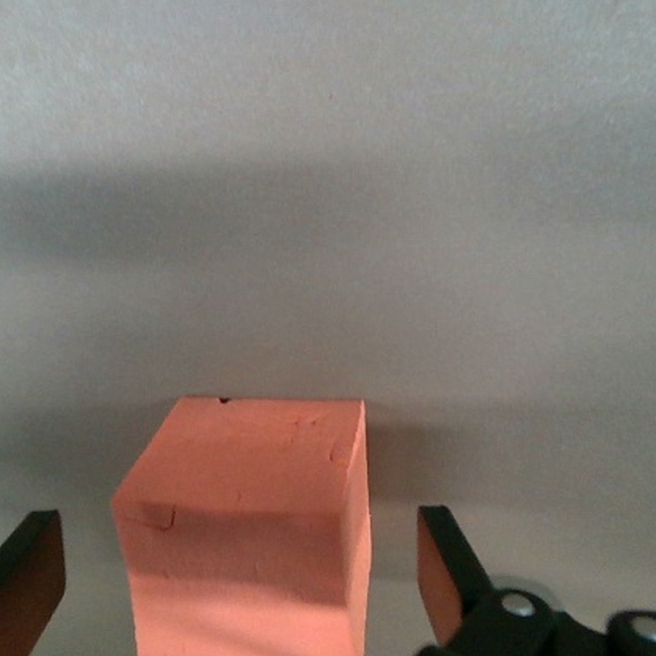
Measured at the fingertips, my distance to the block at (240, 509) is 1.0 inches.
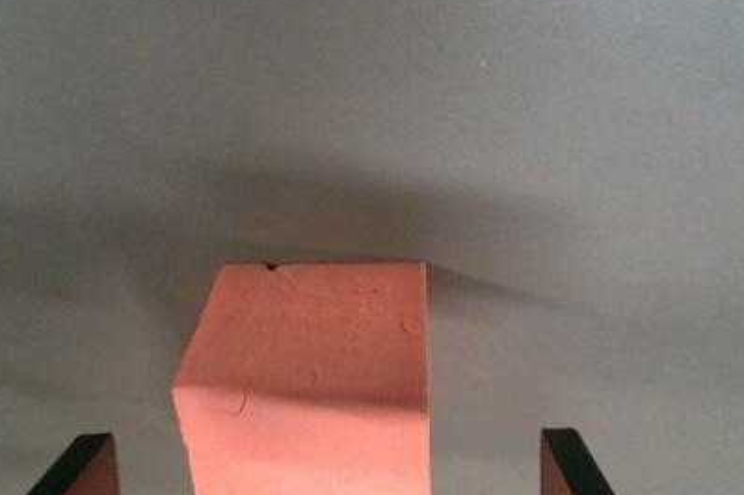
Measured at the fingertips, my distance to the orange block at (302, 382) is 0.7 inches.
